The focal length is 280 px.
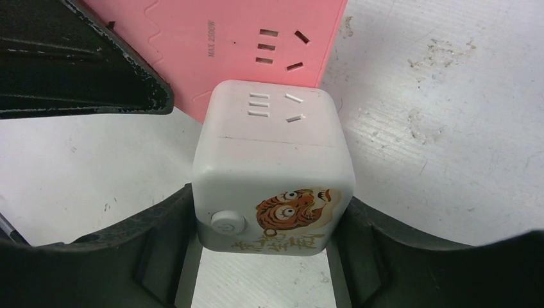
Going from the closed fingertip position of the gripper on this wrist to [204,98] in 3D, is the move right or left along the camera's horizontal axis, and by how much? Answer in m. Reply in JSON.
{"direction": "left", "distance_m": 0.028}

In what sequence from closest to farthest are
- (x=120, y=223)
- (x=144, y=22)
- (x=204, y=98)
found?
(x=120, y=223), (x=144, y=22), (x=204, y=98)

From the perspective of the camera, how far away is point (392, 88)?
18.9cm

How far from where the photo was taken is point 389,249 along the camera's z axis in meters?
0.07

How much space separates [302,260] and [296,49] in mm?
155

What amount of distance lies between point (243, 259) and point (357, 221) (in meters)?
0.16

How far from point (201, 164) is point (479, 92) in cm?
17.6

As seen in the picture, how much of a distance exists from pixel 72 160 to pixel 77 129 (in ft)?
0.12

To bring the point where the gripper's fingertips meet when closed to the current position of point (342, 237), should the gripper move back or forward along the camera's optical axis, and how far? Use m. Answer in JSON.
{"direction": "back", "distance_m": 0.041}

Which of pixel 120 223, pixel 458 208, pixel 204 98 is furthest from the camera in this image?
pixel 458 208

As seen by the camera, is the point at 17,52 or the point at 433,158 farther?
the point at 433,158

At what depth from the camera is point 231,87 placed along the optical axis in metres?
0.12

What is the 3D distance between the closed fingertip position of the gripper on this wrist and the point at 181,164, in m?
0.13

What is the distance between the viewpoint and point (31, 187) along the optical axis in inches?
13.59

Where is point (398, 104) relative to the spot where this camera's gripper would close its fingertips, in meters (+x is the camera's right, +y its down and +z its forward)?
(0.089, -0.051, 0.038)

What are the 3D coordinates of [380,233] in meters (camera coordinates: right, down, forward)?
(0.031, 0.023, 0.079)

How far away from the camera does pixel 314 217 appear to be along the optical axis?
104 millimetres

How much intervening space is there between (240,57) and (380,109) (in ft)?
0.38

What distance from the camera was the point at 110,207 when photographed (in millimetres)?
289

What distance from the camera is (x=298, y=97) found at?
0.12 m

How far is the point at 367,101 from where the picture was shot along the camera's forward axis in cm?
19.5

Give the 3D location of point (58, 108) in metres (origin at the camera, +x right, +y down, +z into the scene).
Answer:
(-0.088, -0.019, 0.115)

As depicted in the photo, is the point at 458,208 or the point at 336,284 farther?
the point at 458,208

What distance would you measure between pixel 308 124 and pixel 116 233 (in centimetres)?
7.3

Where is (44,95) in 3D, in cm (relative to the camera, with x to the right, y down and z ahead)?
(-9.3, -2.4, 11.3)

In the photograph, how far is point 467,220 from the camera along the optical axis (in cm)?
16.9

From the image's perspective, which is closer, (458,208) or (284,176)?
(284,176)
